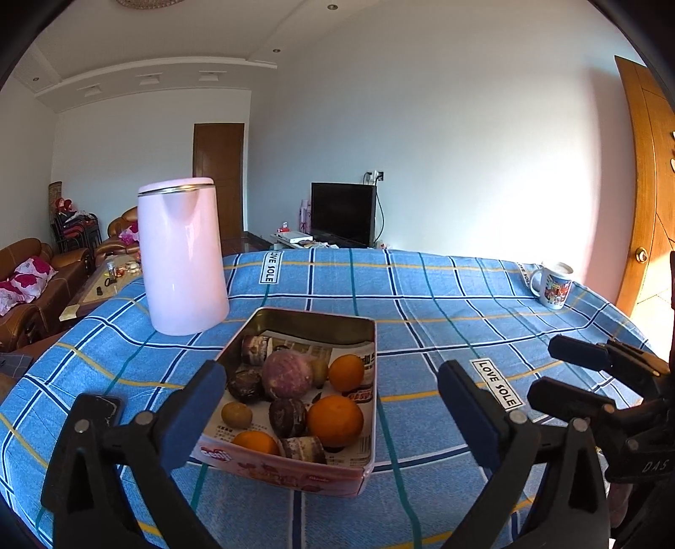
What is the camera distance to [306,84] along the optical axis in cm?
219.3

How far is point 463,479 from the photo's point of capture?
14.7 cm

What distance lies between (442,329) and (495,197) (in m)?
1.171

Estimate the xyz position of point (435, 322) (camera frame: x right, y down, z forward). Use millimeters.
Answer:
(170, 55, 391)

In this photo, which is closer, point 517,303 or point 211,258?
point 211,258

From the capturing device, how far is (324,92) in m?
2.001

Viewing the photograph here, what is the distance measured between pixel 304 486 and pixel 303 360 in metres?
0.114

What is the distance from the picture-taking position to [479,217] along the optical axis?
4.031ft

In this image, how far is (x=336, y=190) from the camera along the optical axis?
1928mm

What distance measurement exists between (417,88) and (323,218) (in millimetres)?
1318

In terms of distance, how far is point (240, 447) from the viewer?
13.7 cm

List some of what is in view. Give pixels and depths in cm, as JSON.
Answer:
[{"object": "fruit tin", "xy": [294, 468], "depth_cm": 13.4}]

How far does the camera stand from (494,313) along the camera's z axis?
41.9 cm

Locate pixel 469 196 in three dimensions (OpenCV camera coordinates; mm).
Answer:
(790, -526, 1245)

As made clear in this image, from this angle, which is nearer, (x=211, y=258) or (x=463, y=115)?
(x=211, y=258)

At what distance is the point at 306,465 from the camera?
0.429 ft

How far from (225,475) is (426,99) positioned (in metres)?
1.882

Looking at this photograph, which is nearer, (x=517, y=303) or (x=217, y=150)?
(x=517, y=303)
